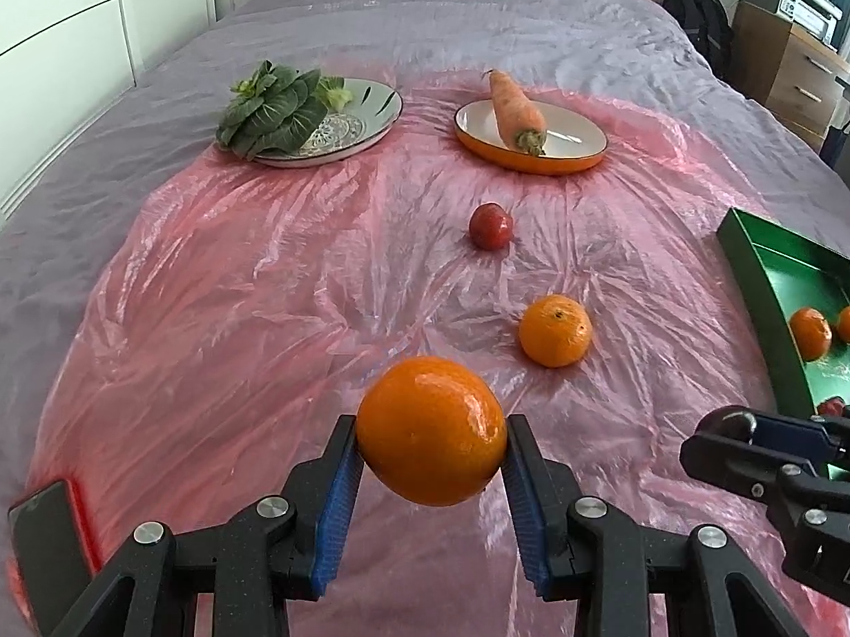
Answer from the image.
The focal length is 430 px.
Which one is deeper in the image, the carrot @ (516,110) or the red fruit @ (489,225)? The carrot
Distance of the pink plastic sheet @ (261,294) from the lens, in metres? 0.259 m
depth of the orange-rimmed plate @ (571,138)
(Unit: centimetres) 43.2 cm
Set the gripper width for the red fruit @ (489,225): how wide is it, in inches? 1.3 in
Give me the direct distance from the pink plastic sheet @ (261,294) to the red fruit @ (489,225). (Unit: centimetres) 16.5 cm
